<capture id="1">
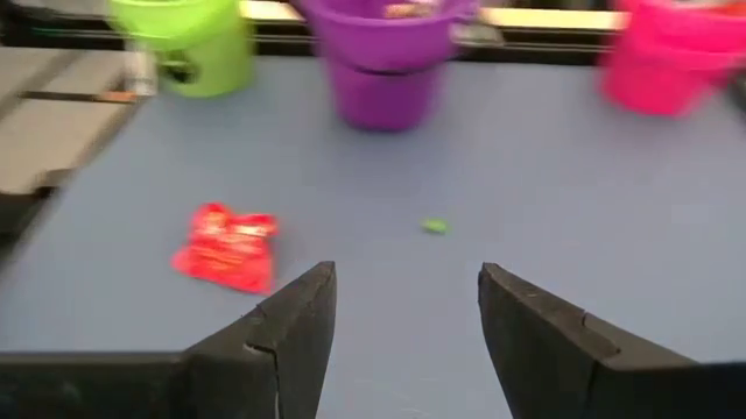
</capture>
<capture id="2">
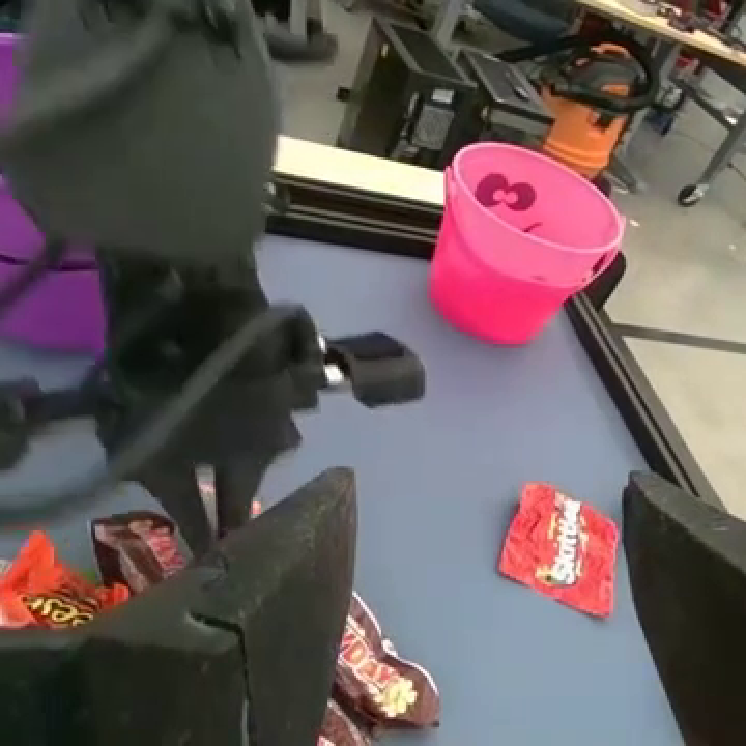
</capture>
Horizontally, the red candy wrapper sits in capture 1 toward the left.
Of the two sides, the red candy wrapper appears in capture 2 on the right.
